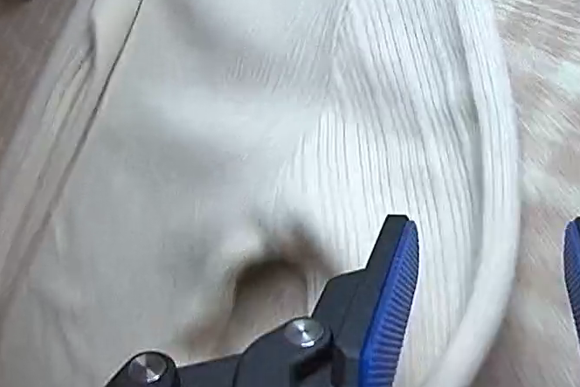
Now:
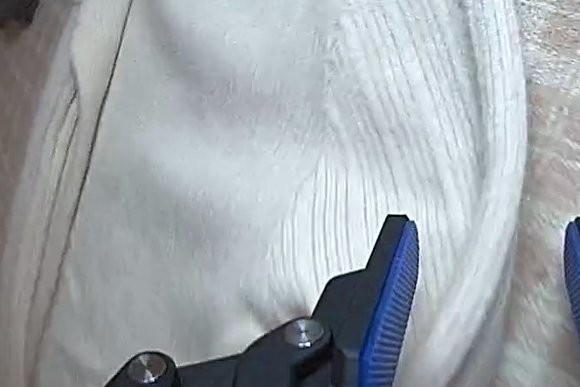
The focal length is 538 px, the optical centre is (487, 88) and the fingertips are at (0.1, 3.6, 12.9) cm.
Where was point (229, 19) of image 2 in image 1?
[246, 3]
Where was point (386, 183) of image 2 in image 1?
[376, 131]
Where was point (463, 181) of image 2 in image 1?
[440, 131]
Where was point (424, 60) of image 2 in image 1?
[413, 37]
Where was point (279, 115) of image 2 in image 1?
[283, 76]
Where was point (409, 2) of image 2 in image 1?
out of view
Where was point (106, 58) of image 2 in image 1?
[122, 24]
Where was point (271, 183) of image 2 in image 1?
[271, 128]
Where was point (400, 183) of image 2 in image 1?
[388, 130]
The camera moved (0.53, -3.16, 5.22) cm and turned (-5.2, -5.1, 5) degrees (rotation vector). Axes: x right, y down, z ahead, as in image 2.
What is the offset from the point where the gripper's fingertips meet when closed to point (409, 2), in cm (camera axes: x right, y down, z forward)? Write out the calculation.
Same point in image 1: out of view, so can't triangulate
Depth ≈ 17.0 cm
Right of the camera = (x - centre x) · depth / focal length = (409 - 487) · 17.0 / 538 = -2.5 cm
Down from the camera = (y - centre y) · depth / focal length = (2 - 88) · 17.0 / 538 = -2.7 cm
From the fingertips = (right, down, depth) - fingertips = (-2.5, -2.7, 17.0) - (0.1, 3.6, 12.9) = (-2.6, -6.3, 4.1) cm
Between the fingers? no
